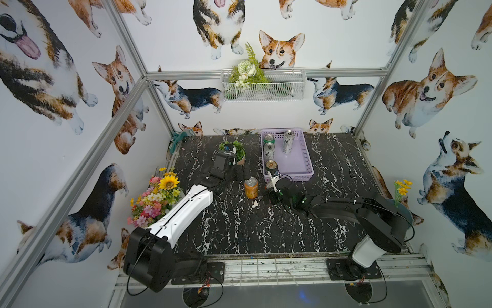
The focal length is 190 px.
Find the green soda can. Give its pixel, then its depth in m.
(268, 137), 1.074 m
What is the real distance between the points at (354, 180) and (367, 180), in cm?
7.1
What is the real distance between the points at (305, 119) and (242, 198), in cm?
62.9
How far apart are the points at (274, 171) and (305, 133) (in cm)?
59.2
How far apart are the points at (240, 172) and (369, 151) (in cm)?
86.8
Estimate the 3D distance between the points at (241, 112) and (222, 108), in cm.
10.9
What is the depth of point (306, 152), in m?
1.058
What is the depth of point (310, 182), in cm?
101.7
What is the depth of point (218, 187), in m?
0.589
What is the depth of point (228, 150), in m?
0.742
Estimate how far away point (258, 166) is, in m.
1.089
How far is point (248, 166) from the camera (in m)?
0.761
